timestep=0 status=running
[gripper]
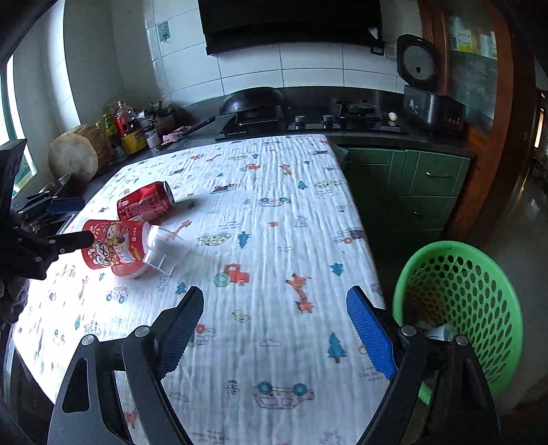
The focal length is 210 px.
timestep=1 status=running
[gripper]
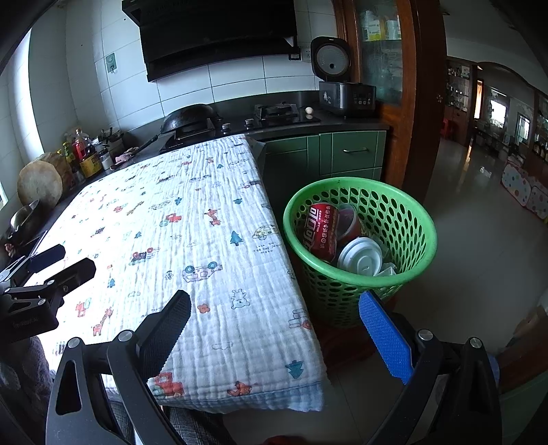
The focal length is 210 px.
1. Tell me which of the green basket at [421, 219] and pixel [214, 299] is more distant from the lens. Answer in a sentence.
The green basket at [421, 219] lies farther out.
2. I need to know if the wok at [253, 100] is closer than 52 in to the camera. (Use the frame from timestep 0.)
Yes
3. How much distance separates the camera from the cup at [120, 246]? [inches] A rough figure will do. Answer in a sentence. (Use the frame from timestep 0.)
I'd say 9 in.
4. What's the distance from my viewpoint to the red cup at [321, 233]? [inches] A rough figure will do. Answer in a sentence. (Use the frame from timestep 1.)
It's roughly 14 in from the lens.
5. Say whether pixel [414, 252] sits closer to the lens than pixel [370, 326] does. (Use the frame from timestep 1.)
No
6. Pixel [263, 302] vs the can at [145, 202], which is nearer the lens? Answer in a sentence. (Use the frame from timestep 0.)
That's pixel [263, 302].
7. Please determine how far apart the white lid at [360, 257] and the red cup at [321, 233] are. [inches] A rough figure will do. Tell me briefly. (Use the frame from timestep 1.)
Around 3 in, point to point.
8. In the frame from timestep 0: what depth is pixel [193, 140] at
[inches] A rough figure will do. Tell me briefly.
Roughly 30 in from the viewpoint.
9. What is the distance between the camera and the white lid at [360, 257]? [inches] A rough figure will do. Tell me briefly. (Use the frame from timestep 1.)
13 in, roughly.
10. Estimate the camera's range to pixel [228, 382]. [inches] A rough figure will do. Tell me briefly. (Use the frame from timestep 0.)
Around 6 in.
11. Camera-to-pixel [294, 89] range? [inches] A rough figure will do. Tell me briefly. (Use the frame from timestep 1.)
Approximately 44 in.
